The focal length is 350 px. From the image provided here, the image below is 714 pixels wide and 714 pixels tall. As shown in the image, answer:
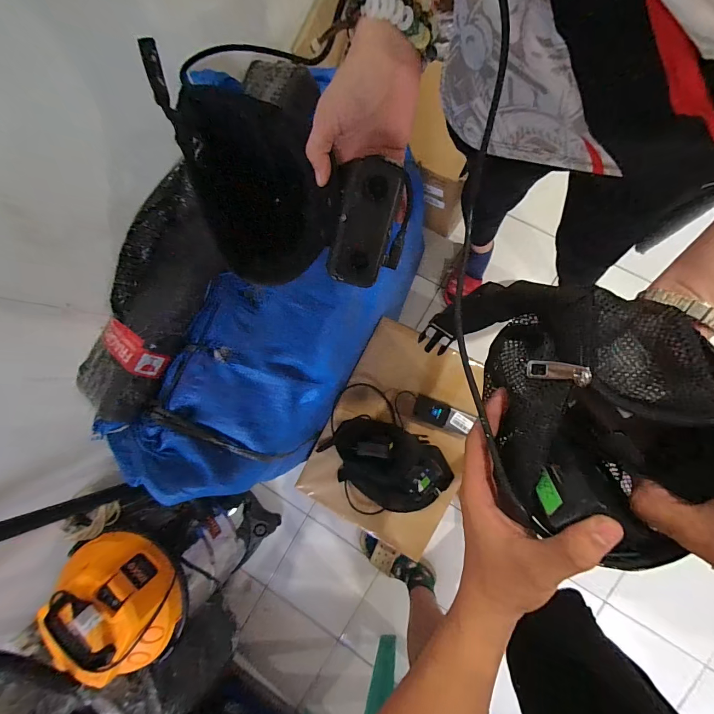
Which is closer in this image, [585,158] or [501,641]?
[501,641]

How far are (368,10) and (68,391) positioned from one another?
73.3 centimetres

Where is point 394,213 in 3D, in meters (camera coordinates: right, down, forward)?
(0.033, -0.126, 0.311)

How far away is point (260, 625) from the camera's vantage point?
1190 mm

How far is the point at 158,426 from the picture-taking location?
0.61 m

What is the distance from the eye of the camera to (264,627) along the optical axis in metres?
1.19

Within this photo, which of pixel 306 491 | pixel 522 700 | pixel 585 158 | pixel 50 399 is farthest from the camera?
pixel 306 491

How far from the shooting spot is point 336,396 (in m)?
0.92

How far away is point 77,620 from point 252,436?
51.6 centimetres

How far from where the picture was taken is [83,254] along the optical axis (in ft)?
2.25

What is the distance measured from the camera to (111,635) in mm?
704

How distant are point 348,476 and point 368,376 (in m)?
0.26

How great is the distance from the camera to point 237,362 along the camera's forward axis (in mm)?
613

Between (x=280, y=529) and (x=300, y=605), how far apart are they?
290 mm

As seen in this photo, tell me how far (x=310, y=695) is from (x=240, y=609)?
362mm

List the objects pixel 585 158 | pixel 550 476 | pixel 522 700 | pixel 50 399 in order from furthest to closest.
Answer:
pixel 50 399
pixel 522 700
pixel 585 158
pixel 550 476

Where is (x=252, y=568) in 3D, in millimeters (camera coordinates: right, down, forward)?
(-357, 724, 1206)

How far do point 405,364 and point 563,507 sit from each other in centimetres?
72.9

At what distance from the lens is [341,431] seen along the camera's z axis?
89.6 cm

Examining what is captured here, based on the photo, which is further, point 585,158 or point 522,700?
point 522,700

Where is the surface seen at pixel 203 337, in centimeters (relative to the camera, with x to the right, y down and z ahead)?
(-26.8, -3.4, 61.9)

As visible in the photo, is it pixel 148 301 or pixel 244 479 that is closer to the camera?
pixel 148 301

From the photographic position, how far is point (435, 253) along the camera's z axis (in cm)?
115.7
